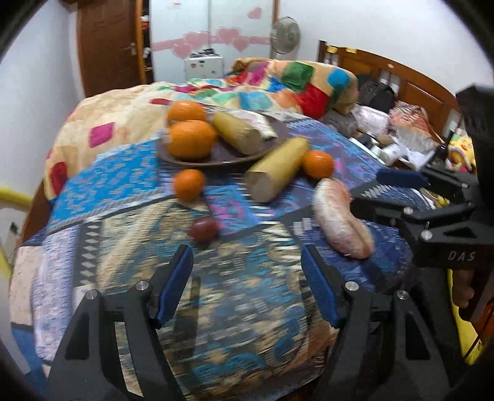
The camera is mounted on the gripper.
Input: For an observer opposite the camera and looking at it, does the wedge appear to the right of the dark red fruit located at <204, 229>?
Output: no
Input: Going left to right through the image, is the dark red fruit located at <204, 229> the first of the dark red fruit located at <204, 229> and the wedge you would count?
Output: yes
